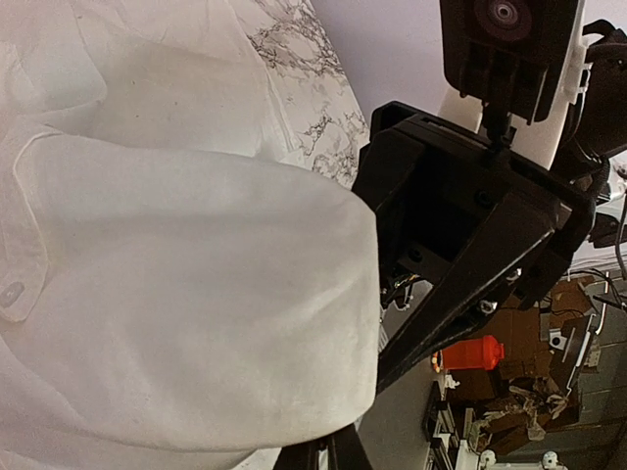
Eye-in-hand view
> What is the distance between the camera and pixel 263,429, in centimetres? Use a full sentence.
The distance from the camera to pixel 263,429 is 6.3 cm.
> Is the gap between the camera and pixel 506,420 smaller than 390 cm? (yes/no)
yes
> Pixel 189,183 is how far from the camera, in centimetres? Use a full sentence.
Along the camera's viewing axis, pixel 189,183 is 9.4 cm out.
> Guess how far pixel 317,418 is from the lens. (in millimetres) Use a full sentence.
In camera coordinates, pixel 317,418 has a depth of 68 mm.
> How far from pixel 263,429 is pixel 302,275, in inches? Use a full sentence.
The distance separating pixel 302,275 and pixel 263,429 is roughly 1.5 in.
